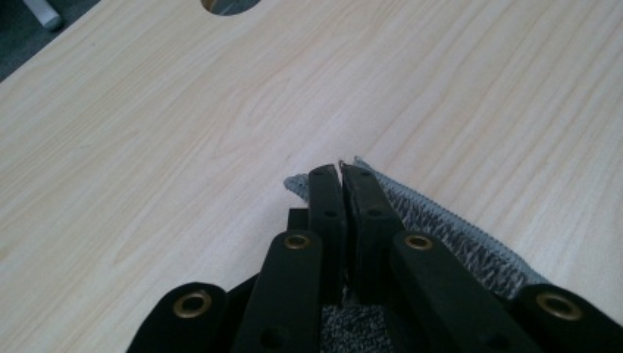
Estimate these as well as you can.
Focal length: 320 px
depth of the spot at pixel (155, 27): 222 mm
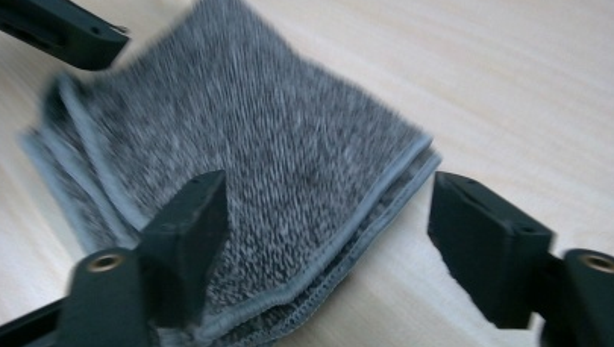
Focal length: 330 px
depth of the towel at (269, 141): 143 mm
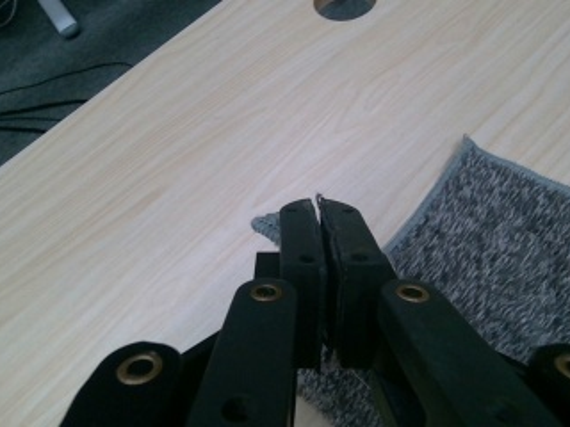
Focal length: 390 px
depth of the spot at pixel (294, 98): 275 mm
